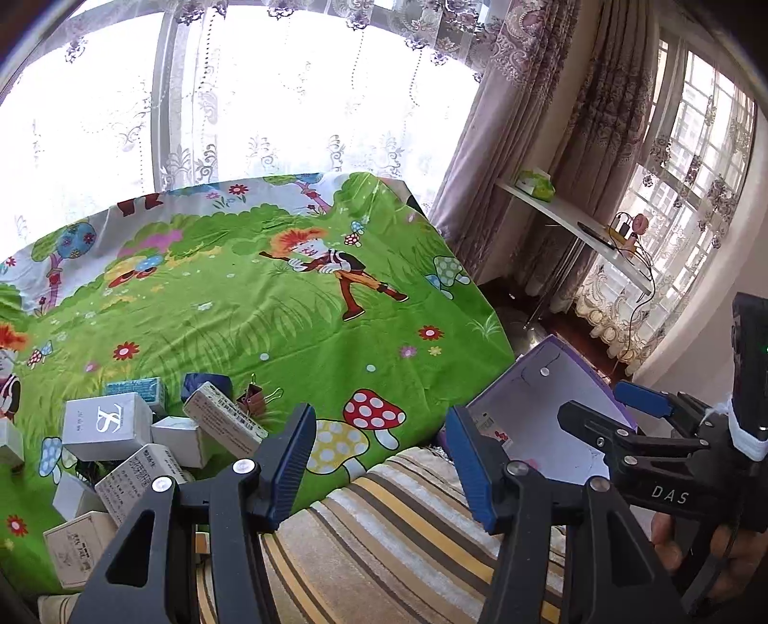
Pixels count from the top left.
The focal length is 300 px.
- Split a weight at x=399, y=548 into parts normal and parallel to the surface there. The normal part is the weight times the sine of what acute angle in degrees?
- 60°.
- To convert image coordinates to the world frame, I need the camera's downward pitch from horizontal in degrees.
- 40°.
